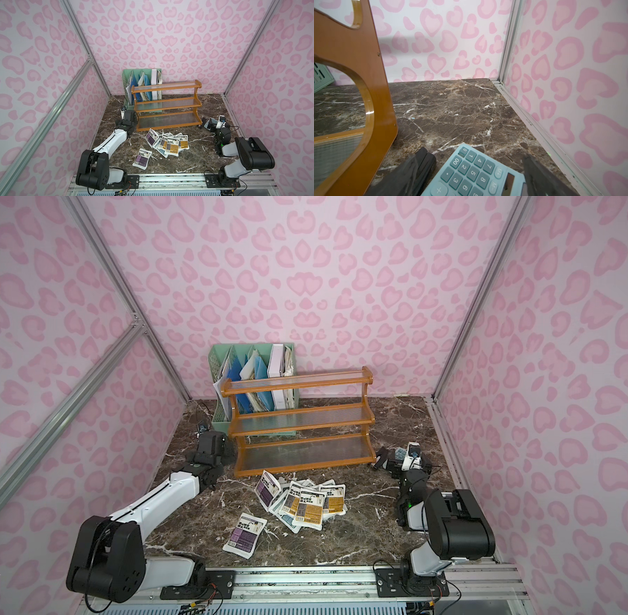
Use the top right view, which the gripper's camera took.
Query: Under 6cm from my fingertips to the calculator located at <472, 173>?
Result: No
